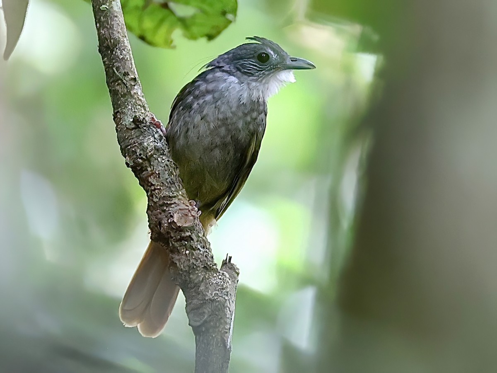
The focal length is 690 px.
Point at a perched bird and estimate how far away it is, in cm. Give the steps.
Position in the image: (211, 156)
Edge pixels: (136, 325), (263, 39)
Size in pixels = √((263 − 136)² + (325 − 39)²) = 313 px
Physical size ≈ 19.0 cm
Distance from the camera = focal length × physical size ÷ size in pixels = 690 × 19.0 ÷ 313 = 41.9 cm
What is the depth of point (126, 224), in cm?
43.1
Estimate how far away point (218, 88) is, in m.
0.417
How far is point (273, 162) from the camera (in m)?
0.465
